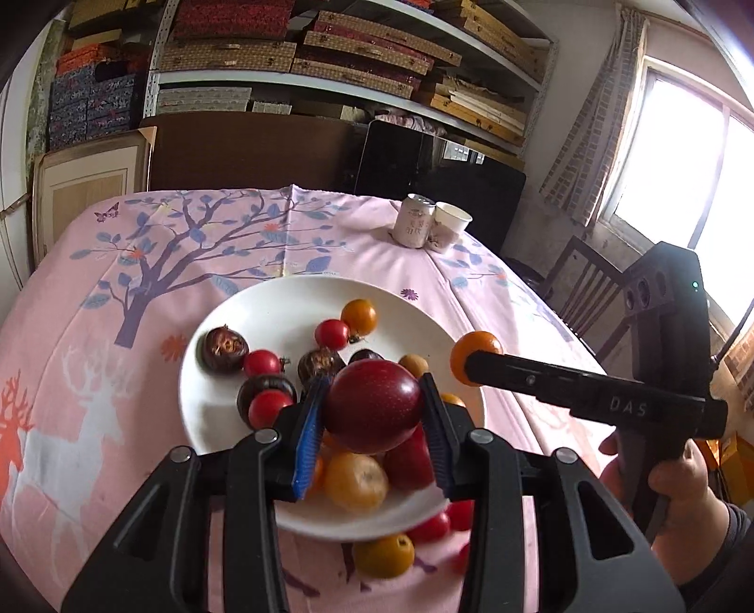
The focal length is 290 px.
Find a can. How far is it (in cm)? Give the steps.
Position in the image: (412, 226)
Edge pixels: (397, 215), (430, 226)
Size in the image = sqrt((430 - 397)**2 + (226 - 215)**2) = 35 px
Physical size ~ 6.2 cm
Distance = focal length * physical size / size in the image = 290 * 6.2 / 35 = 51.4 cm
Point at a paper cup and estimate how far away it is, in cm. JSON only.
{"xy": [451, 220], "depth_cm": 50.1}
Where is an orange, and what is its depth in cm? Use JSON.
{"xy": [354, 479], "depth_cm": 15.5}
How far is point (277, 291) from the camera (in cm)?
28.5
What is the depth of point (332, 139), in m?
1.03
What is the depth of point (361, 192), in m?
1.15
